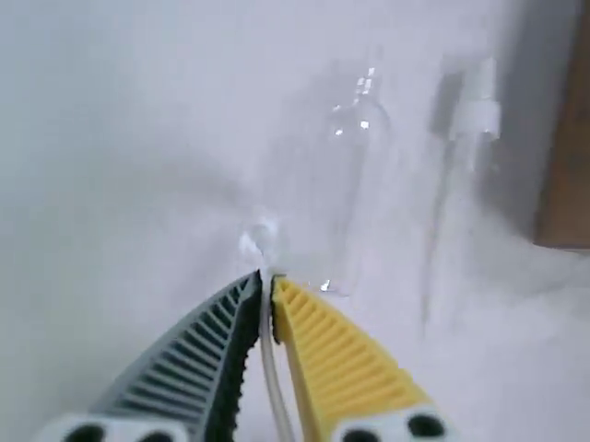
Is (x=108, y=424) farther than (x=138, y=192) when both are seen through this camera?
No

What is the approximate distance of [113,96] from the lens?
22.7 cm

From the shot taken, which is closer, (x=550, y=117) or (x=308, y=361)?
(x=308, y=361)

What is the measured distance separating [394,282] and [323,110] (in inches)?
3.84

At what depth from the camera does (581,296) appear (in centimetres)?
20.7

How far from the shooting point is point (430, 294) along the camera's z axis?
215 mm

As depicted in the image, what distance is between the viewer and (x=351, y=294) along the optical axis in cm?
21.8

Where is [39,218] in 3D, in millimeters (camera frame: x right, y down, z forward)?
(-136, 1, 230)

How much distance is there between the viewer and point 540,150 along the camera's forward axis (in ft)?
0.698

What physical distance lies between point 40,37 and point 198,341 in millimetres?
212

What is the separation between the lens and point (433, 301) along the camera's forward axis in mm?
215

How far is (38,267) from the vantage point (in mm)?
232

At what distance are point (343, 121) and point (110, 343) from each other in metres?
0.174

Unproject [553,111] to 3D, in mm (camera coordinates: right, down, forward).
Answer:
(135, -53, 211)

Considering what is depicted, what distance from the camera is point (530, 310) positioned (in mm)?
209

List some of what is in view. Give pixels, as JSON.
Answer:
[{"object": "thin white tube", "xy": [267, 359]}]

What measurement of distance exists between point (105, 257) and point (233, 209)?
7.6 centimetres

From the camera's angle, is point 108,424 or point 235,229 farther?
point 235,229
